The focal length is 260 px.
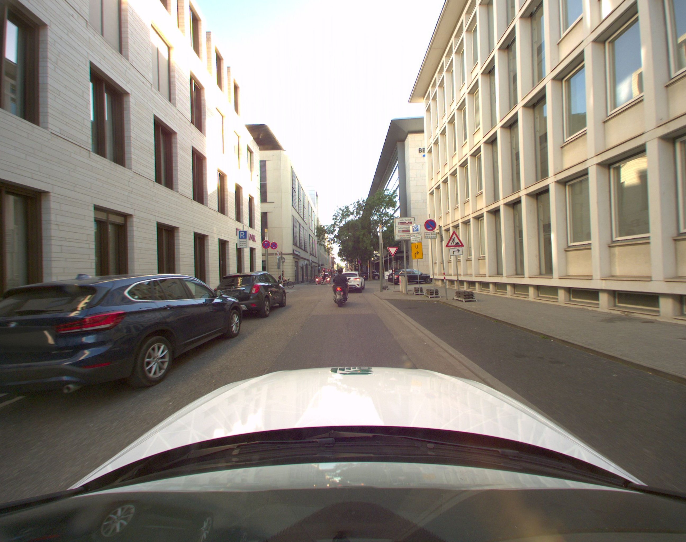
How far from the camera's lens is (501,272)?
11785mm

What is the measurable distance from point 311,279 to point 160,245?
30506mm

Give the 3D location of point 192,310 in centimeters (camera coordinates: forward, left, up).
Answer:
(469, 284, -73)

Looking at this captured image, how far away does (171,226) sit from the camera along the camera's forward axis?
10806 mm

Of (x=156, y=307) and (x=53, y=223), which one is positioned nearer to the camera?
(x=156, y=307)

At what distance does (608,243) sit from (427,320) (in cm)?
501

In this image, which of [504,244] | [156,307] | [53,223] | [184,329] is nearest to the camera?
[156,307]

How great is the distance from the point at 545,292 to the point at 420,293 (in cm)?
613

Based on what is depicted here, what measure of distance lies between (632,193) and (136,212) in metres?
14.4

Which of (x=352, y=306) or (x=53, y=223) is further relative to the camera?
(x=352, y=306)

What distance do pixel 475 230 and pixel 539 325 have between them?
8374mm

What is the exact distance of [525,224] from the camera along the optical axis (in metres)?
9.39

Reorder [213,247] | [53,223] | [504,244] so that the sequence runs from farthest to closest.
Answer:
[213,247] > [504,244] > [53,223]

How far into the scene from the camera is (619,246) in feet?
21.2

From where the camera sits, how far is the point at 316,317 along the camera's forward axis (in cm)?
869

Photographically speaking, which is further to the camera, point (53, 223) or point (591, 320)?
point (53, 223)

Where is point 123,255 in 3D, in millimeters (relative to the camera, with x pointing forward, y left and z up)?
(8589, 7488, 453)

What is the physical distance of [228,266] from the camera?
15886 mm

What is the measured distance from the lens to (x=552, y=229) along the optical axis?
8.19m

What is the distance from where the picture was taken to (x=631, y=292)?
634 centimetres

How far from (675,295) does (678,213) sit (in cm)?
168

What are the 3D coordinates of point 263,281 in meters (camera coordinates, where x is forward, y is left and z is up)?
(9.48, 3.10, -0.43)

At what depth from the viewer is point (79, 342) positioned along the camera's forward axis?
298 centimetres
